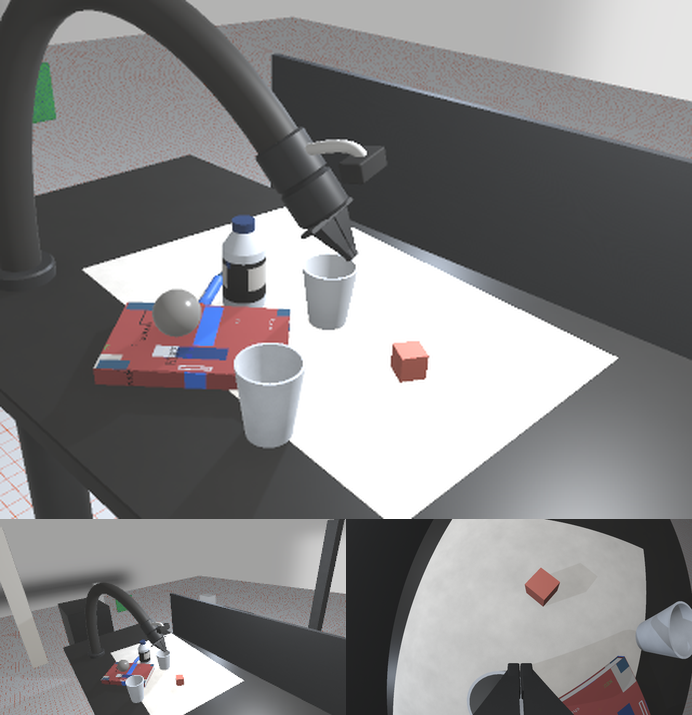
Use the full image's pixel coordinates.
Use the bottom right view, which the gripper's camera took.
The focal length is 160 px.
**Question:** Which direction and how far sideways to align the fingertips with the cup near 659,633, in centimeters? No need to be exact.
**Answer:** right: 17 cm

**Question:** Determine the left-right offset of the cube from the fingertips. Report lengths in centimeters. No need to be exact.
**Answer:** right: 3 cm

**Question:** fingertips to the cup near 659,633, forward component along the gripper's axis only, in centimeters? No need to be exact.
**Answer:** 3 cm

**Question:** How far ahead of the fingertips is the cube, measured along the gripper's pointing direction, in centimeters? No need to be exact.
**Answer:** 12 cm

